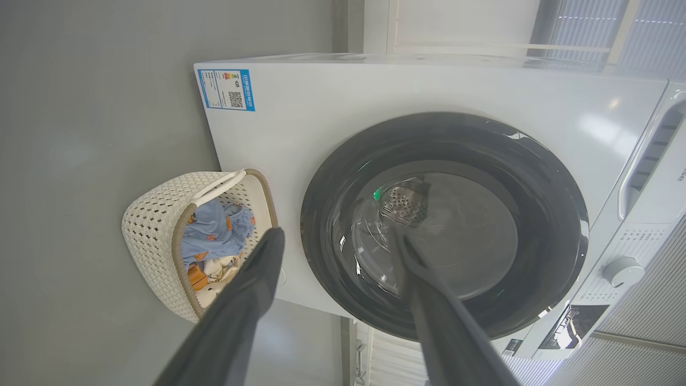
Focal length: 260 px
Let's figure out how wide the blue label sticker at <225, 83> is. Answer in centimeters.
Approximately 6.7 centimeters.
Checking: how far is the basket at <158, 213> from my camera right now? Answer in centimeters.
Approximately 36.6 centimeters.
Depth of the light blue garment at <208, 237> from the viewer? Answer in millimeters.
Approximately 422 millimeters.
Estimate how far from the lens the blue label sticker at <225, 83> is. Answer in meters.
Approximately 0.452 meters.
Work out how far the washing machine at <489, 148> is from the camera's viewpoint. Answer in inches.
Approximately 14.0 inches.
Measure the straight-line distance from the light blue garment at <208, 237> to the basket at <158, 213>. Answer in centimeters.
Approximately 8.4 centimeters.
